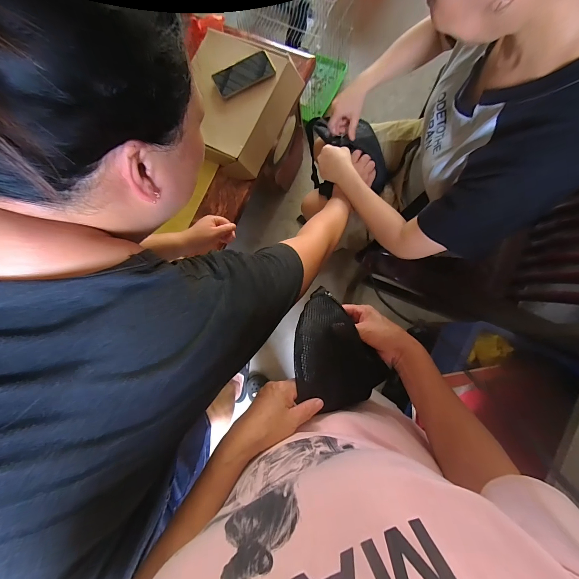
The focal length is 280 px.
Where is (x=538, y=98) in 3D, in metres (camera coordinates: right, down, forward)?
(0.327, -0.251, 0.373)

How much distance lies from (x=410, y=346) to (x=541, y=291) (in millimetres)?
601

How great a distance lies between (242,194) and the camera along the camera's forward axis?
842 mm

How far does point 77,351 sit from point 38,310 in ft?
0.13

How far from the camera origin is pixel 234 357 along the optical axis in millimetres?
318

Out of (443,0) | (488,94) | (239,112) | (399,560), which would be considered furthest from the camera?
(239,112)

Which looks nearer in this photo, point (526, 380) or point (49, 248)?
point (49, 248)

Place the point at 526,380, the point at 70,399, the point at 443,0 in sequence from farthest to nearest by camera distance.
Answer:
the point at 526,380 > the point at 443,0 > the point at 70,399

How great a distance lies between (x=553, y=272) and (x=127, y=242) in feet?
3.79

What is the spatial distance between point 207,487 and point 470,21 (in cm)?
60.3

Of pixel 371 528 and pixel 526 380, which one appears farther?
pixel 526 380

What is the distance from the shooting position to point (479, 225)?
0.45m

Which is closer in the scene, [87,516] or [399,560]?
[399,560]

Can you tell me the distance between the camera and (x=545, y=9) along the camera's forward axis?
316 millimetres

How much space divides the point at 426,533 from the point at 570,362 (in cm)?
54.2

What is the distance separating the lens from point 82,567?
0.887 ft

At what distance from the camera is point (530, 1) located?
30.6 centimetres

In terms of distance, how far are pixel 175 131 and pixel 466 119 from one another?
1.536ft

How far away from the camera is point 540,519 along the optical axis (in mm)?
204

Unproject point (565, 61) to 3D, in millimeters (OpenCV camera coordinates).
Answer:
(334, -276, 344)

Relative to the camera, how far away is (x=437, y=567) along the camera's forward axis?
15.8cm

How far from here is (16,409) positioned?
0.20 metres

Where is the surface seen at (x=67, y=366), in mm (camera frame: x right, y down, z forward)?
(-162, 56, 208)
